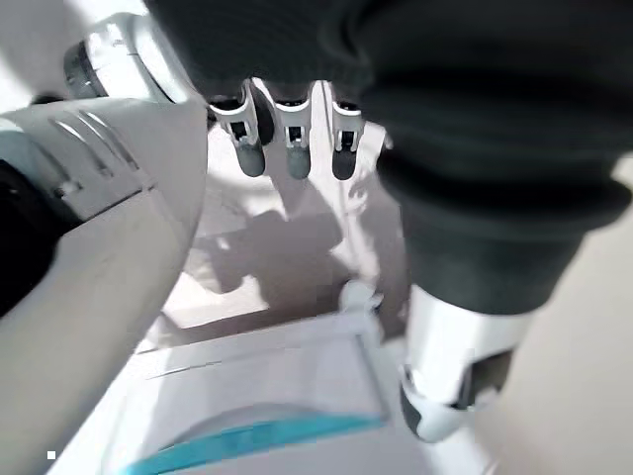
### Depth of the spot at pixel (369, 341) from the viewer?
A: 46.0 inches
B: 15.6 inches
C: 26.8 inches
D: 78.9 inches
C

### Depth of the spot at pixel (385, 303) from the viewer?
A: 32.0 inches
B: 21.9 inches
A

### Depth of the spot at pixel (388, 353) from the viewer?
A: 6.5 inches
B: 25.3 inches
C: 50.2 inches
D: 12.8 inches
B

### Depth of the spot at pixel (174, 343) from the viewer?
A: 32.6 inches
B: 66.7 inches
A

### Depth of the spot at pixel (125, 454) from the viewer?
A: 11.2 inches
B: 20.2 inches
B

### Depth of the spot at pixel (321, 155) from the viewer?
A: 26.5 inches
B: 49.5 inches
A

